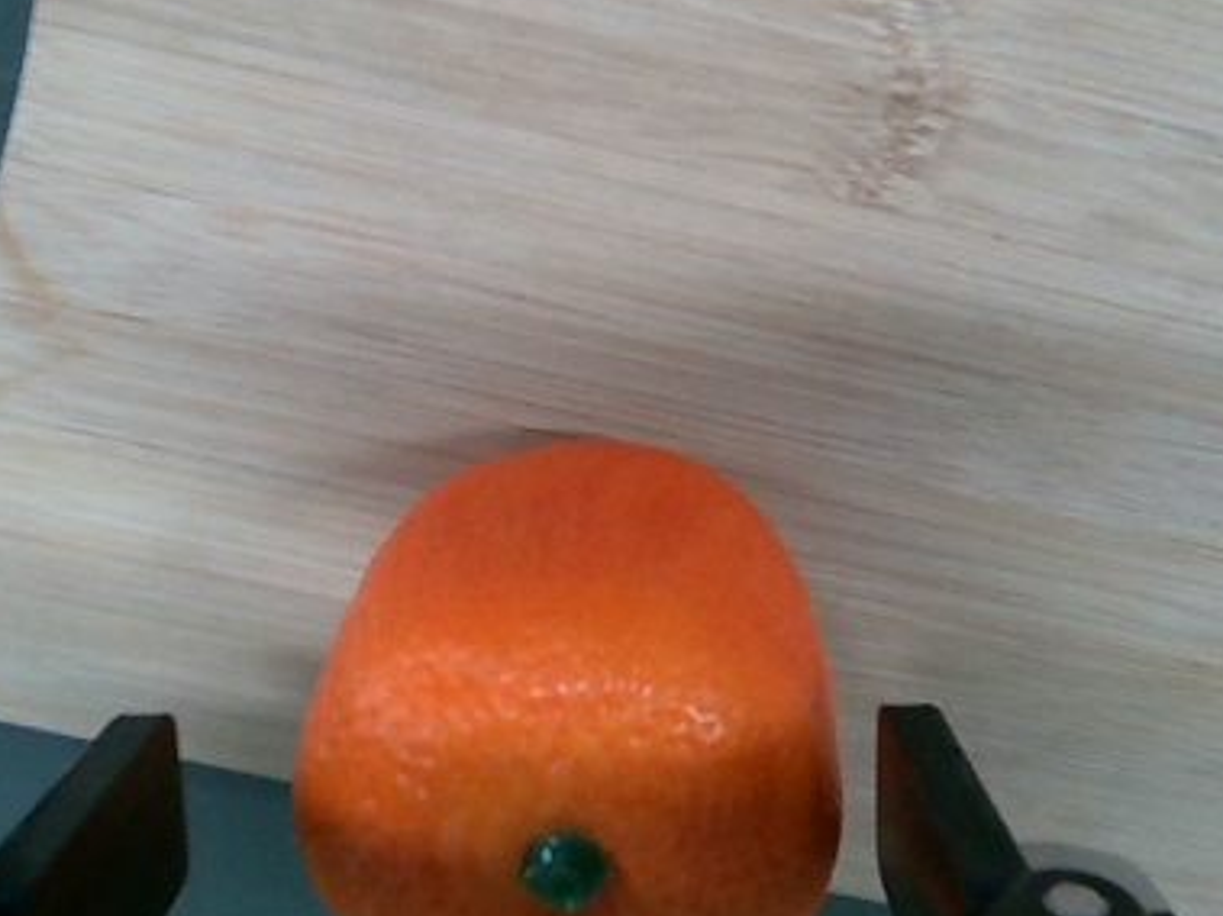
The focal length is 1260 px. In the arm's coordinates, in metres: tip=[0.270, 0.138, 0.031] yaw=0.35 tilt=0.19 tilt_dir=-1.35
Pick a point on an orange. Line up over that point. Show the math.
Orange: at (569, 730)
Spot straight below the gripper: (534, 796)
Offset right in the image ~ 0.008 m
Offset up in the image ~ 0.027 m
Image right, in the arm's axes = (cos(yaw), sin(yaw)) = (cos(0.35), sin(0.35)) = (0.939, 0.343)
Image up, in the arm's axes = (-sin(yaw), cos(yaw)) = (-0.343, 0.939)
Move = offset right * image right + offset up * image up = 0.008 * (0.939, 0.343) + 0.027 * (-0.343, 0.939) = (-0.002, 0.028) m
New position = tip + move = (0.270, 0.138) + (-0.002, 0.028) = (0.268, 0.166) m
Length of the move = sqrt((-0.002)**2 + 0.028**2) = 0.028 m
Lined up already (within 0.02 m)? 0.028 >= 0.02, so no
